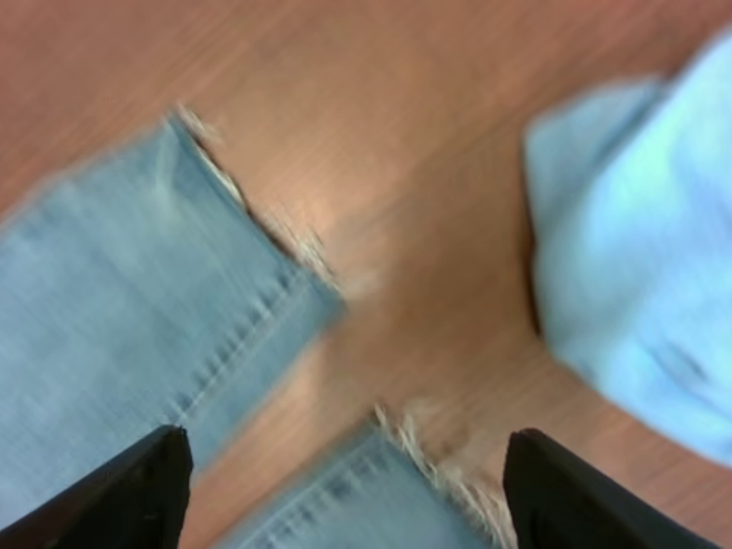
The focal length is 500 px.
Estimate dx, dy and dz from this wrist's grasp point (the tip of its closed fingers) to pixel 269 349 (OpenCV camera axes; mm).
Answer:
(-41, 1, 136)

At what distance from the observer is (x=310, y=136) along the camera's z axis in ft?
0.737

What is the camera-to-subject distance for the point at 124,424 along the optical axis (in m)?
0.236

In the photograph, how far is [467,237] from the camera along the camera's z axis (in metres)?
0.224

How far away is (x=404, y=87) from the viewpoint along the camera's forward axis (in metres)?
0.222

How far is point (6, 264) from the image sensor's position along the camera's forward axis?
234 mm

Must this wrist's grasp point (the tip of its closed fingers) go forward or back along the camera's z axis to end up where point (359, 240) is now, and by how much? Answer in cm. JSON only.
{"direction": "forward", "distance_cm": 13.1}

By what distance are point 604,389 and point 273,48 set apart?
0.212 metres

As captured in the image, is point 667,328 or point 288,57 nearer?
point 667,328

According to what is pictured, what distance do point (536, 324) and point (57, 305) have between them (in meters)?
0.227

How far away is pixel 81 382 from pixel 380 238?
0.161 metres

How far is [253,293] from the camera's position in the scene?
9.04 inches

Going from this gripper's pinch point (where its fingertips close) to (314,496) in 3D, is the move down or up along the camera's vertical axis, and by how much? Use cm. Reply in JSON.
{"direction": "down", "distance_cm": 7.1}

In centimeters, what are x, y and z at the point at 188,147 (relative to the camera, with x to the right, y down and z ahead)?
(-8.3, -5.9, 22.7)

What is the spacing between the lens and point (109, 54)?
226 mm

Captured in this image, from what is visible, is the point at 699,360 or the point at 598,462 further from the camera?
the point at 598,462

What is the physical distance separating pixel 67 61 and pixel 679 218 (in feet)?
0.898

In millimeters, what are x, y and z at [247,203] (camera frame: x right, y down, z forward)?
(-55, -33, 227)

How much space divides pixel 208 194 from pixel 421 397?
0.136 m

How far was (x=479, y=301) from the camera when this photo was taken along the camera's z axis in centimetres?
22.6

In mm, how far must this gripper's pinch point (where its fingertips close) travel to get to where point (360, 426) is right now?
141

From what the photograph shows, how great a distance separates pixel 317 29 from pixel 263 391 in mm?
168

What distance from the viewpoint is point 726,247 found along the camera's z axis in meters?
0.185

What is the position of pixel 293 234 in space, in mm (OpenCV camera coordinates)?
(-34, -19, 227)
